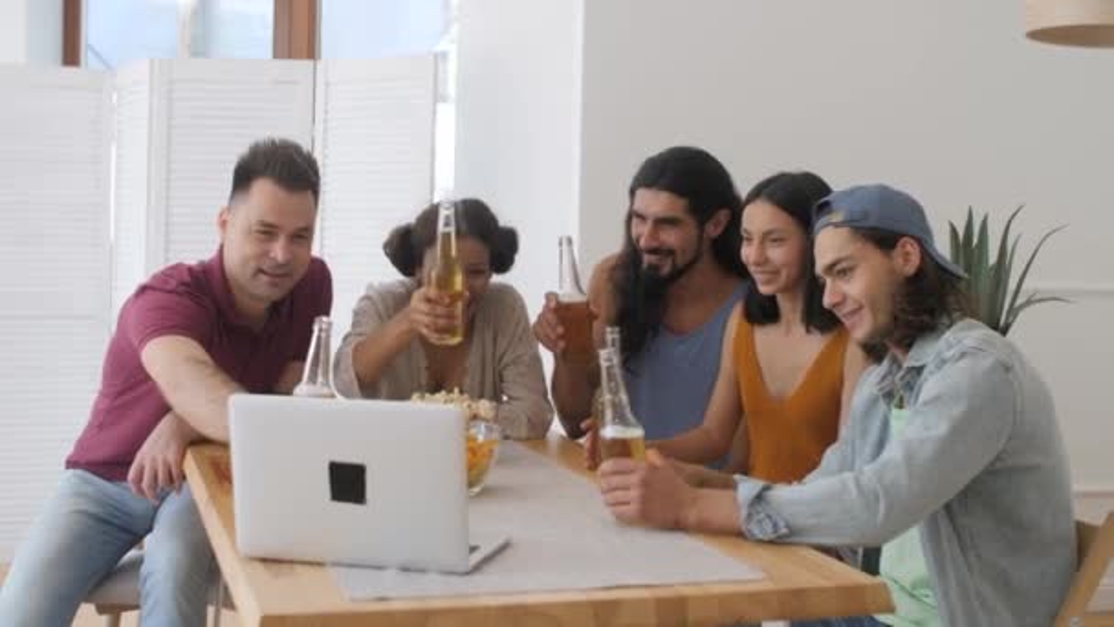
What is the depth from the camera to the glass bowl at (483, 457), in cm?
192.4
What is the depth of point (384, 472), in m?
1.48
